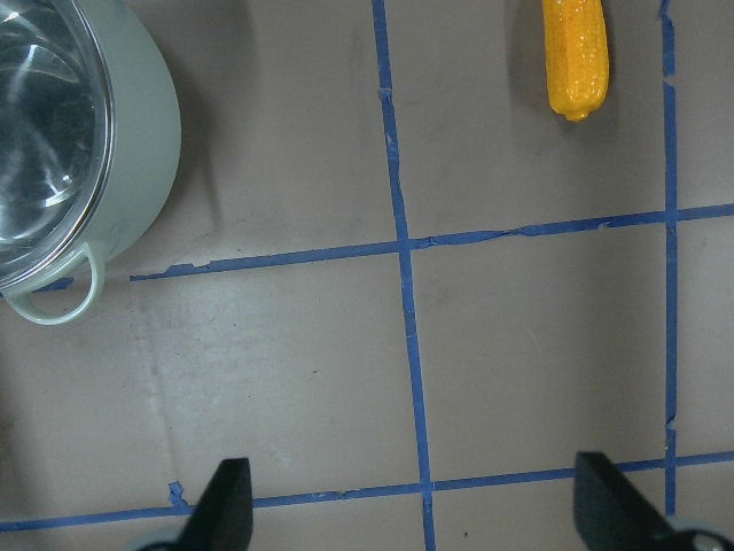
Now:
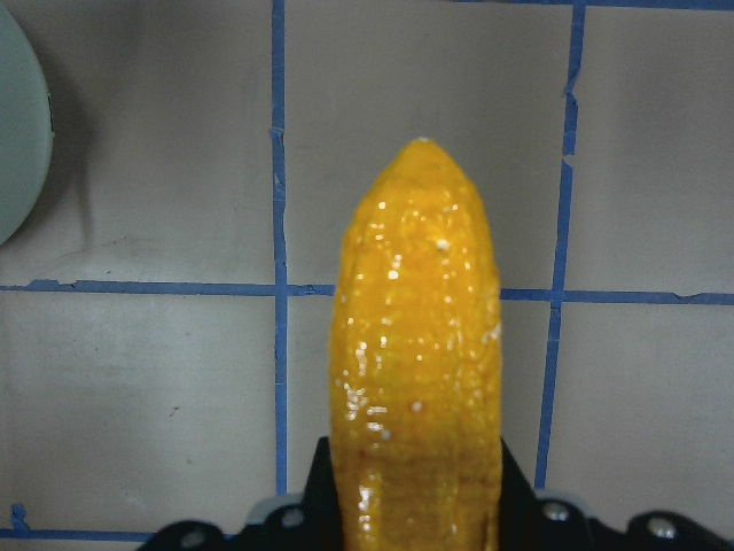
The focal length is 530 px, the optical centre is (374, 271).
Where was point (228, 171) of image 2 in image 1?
[343, 137]
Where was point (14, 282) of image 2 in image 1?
[152, 271]
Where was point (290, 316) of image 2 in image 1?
[414, 269]
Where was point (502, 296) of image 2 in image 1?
[618, 224]
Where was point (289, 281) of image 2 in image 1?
[410, 236]
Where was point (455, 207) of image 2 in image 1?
moved
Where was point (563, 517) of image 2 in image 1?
on the gripper
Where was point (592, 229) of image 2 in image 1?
[699, 145]
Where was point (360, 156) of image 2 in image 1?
[467, 105]
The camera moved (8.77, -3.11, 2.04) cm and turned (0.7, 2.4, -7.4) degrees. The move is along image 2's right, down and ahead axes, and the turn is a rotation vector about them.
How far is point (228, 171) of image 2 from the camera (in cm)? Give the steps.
Same point in image 1: (343, 137)
Lens distortion: small
Without the rotation = (343, 137) rotated by (-0.7, -2.4, 7.4) degrees = (338, 139)
Parallax in x = 338 - 228 = 110 px
Pixels from centre = 338 - 374 = -36 px
Depth = (focal length × move right - pixels from centre × move ahead) / parallax = (530 × 8.77 - (-36) × 2.04) / 110 = (4648.1 - (-73.44)) / 110 = 4721.54 / 110 = 42.9 cm
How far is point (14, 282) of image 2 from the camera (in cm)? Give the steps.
Same point in image 1: (152, 271)
Lens distortion: small
Without the rotation = (152, 271) rotated by (-0.7, -2.4, 7.4) degrees = (127, 247)
Parallax in x = 127 - 14 = 113 px
Pixels from centre = 127 - 374 = -247 px
Depth = (focal length × move right - pixels from centre × move ahead) / parallax = (530 × 8.77 - (-247) × 2.04) / 113 = (4648.1 - (-503.88)) / 113 = 5151.98 / 113 = 45.6 cm
